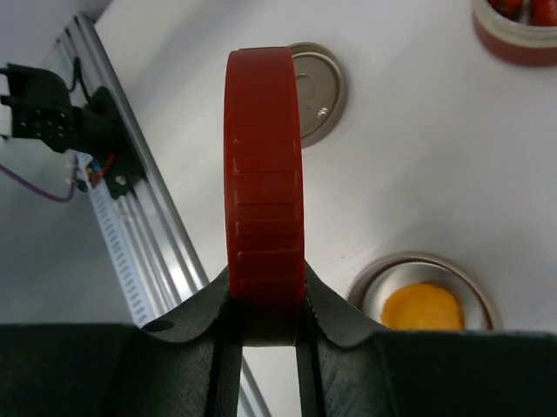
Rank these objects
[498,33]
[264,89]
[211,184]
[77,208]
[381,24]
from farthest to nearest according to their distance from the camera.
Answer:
[77,208]
[211,184]
[381,24]
[498,33]
[264,89]

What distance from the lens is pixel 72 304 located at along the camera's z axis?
531mm

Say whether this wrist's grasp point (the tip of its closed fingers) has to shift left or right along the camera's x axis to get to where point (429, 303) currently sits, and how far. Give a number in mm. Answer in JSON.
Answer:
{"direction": "right", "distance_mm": 121}

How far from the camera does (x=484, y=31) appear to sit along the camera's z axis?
271mm

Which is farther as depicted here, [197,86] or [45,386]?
[197,86]

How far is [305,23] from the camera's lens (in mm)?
388

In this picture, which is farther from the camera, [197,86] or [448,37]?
[197,86]

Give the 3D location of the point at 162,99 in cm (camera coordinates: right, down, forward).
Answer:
(-16.9, -16.3, 49.3)

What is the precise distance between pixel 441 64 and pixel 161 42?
1.322ft

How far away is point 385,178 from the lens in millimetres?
323

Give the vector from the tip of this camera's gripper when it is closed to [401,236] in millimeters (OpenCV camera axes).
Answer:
(116, 3, 160)

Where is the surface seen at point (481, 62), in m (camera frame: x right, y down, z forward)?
(0.177, -0.130, 0.293)

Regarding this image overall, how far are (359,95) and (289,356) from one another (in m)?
0.340

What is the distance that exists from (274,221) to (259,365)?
0.319m

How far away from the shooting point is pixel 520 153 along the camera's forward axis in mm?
272

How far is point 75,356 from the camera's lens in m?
0.032

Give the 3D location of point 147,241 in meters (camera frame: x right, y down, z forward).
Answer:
(-0.180, 0.041, 0.468)

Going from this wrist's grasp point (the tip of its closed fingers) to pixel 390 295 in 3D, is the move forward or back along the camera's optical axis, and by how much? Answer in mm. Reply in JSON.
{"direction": "forward", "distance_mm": 133}

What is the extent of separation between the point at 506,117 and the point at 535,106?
0.021 m

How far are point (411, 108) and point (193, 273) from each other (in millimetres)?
306

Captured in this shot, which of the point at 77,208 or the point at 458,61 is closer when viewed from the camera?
the point at 458,61

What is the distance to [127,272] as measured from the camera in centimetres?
47.8

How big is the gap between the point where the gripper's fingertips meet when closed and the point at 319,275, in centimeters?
20.4

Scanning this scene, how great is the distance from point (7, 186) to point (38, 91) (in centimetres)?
39.6

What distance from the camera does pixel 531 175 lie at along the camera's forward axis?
0.266 m

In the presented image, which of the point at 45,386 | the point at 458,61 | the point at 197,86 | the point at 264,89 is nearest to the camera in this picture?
the point at 45,386

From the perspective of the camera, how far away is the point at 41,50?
2.167 feet
